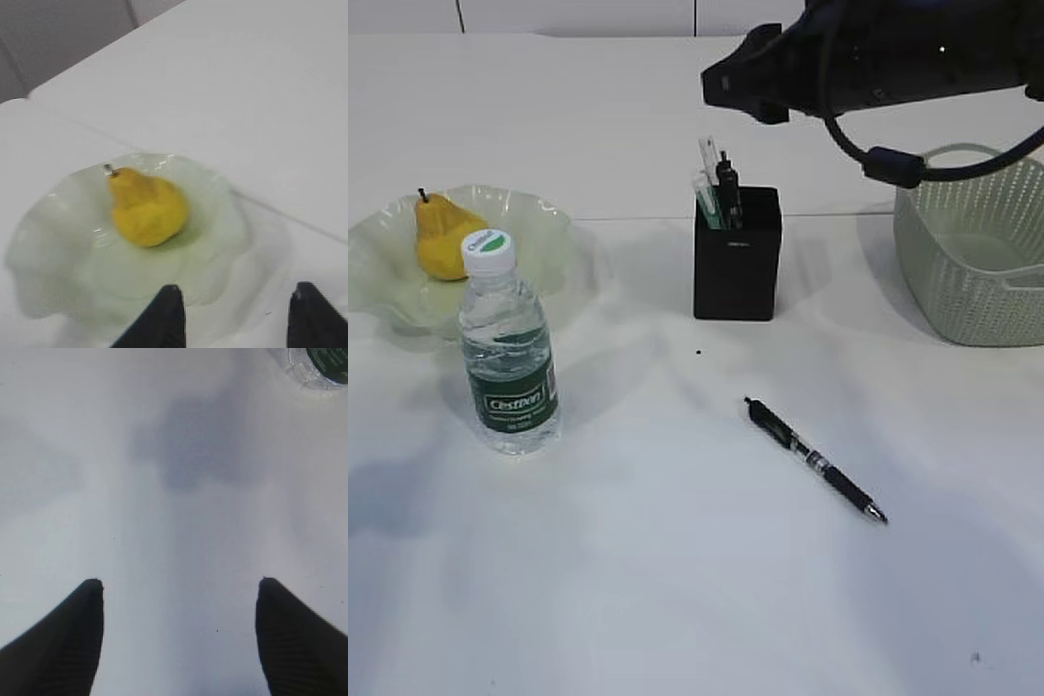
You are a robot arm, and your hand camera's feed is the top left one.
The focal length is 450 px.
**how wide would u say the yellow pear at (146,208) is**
My estimate is 7.2 cm.

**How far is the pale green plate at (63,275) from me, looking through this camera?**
43.8 cm or so.

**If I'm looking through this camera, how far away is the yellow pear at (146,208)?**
About 42.3 cm.

